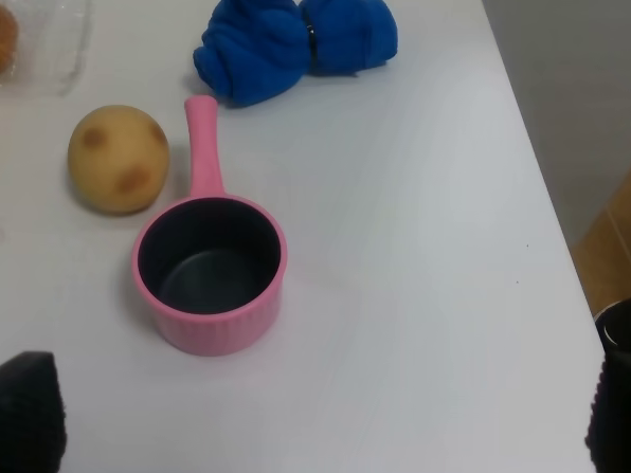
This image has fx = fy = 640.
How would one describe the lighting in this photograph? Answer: Bright and fairly even
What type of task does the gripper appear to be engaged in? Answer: Tabletop object manipulation
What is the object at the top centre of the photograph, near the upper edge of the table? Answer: A bundled blue cloth-like item
How much farther into the scene does the pink pot at pixel (210,274) lie than pixel (158,471), in cm? A rough figure will do. Answer: 6cm more distance.
Relative to pixel (127,74), how far back does pixel (594,278) sit, in cm? A rough figure will do. Answer: By about 72cm.
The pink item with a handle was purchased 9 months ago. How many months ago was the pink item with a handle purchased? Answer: The pink item with a handle was purchased 9 months ago.
Give me the difference in range between pixel (378,143) and pixel (413,434), the first being farther. Use cm. A rough figure will do. Answer: Something like 12cm.
